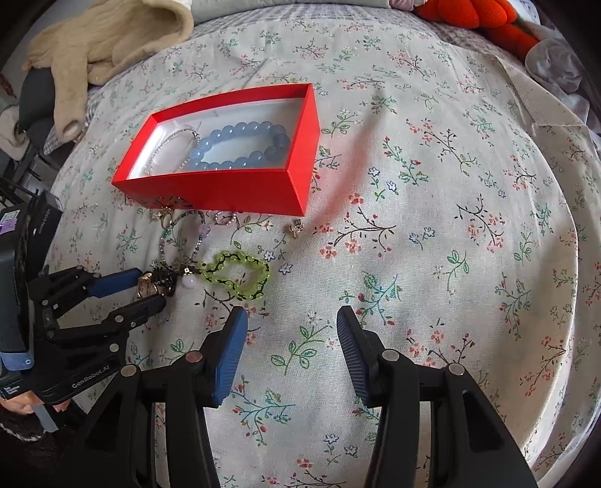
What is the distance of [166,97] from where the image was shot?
0.303m

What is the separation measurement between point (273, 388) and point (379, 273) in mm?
106

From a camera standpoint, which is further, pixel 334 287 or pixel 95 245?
pixel 95 245

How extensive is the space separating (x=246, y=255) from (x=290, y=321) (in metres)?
0.060

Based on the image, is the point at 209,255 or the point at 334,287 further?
the point at 209,255

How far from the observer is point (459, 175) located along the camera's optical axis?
0.533 feet

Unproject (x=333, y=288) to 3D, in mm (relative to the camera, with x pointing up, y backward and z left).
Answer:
(-23, -155, -27)

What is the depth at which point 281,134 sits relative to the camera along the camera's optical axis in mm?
148

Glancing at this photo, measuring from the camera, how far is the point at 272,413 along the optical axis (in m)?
0.129

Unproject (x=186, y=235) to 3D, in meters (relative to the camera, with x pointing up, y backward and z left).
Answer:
(0.016, -0.191, 0.096)

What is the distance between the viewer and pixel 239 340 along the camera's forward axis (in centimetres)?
9.8

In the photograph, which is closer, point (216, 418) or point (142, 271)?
point (216, 418)

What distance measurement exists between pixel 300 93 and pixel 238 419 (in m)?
0.250

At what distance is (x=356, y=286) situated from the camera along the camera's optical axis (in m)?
0.153

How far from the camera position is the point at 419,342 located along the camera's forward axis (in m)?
0.132

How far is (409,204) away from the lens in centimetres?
16.5

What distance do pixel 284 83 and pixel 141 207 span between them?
0.227m
